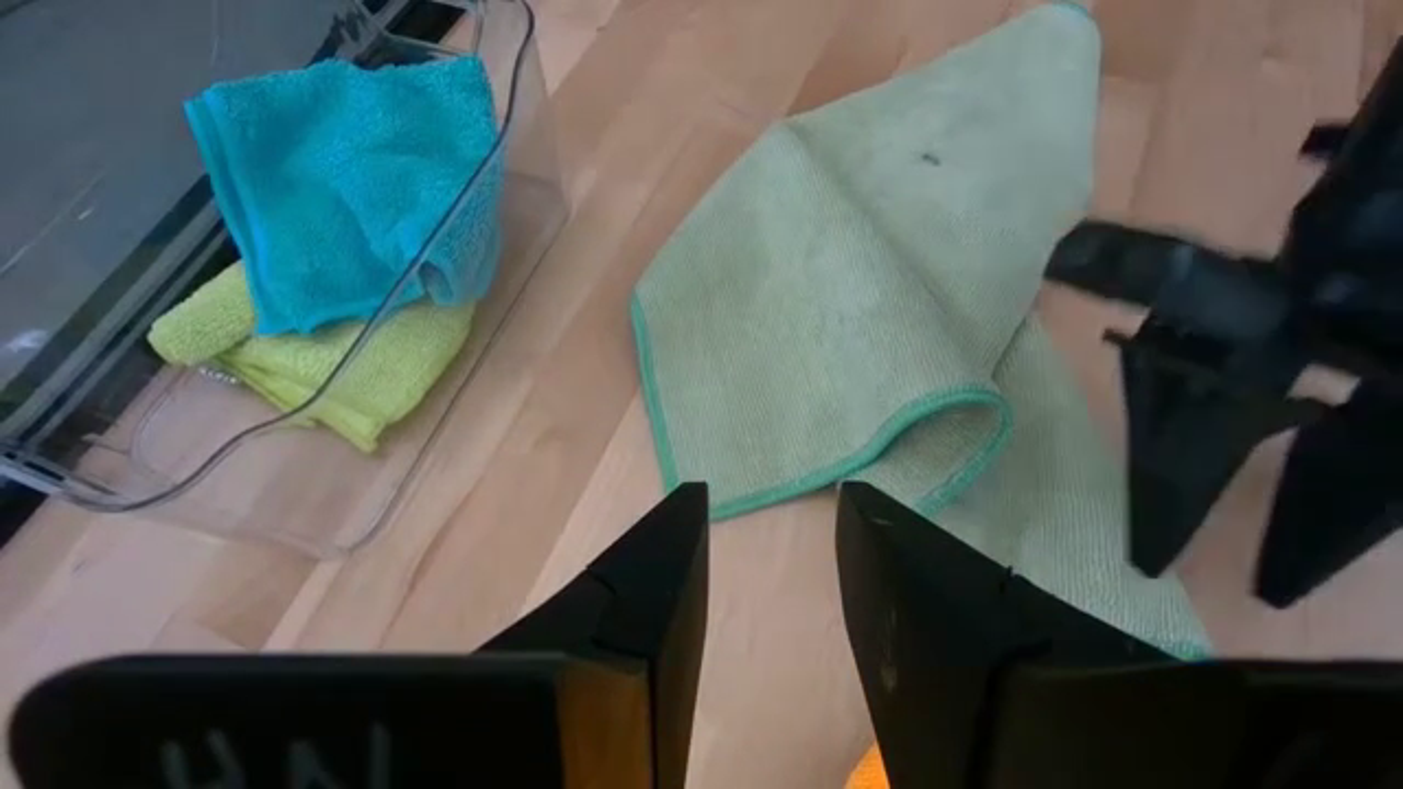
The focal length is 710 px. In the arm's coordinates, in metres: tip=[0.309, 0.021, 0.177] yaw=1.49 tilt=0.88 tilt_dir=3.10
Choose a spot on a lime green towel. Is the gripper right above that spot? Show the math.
Lime green towel: pixel (202, 332)
Spot straight below the gripper: (765, 695)
Error right in the image ≈ -0.256 m
Error up in the image ≈ 0.157 m
Image right, in the arm's axes = (cos(yaw), sin(yaw)) = (cos(1.49), sin(1.49)) = (0.081, 0.997)
Image up, in the arm's axes = (-sin(yaw), cos(yaw)) = (-0.997, 0.081)
Move = error right * image right + error up * image up = -0.256 * (0.081, 0.997) + 0.157 * (-0.997, 0.081) = (-0.177, -0.243) m
New position = tip + move = (0.309, 0.021) + (-0.177, -0.243) = (0.132, -0.222) m
Distance to move = sqrt((-0.177)^2 + (-0.243)^2) = 0.301 m
Lined up (within 0.02 m)? 0.301 >= 0.02, so no
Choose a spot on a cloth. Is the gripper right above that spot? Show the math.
Cloth: pixel (343, 145)
Spot straight below the gripper: (765, 695)
Error right in the image ≈ -0.187 m
Error up in the image ≈ 0.233 m
Image right, in the arm's axes = (cos(yaw), sin(yaw)) = (cos(1.49), sin(1.49)) = (0.081, 0.997)
Image up, in the arm's axes = (-sin(yaw), cos(yaw)) = (-0.997, 0.081)
Move = error right * image right + error up * image up = -0.187 * (0.081, 0.997) + 0.233 * (-0.997, 0.081) = (-0.247, -0.168) m
New position = tip + move = (0.309, 0.021) + (-0.247, -0.168) = (0.062, -0.147) m
Distance to move = sqrt((-0.247)^2 + (-0.168)^2) = 0.299 m
Lined up (within 0.02 m)? 0.299 >= 0.02, so no
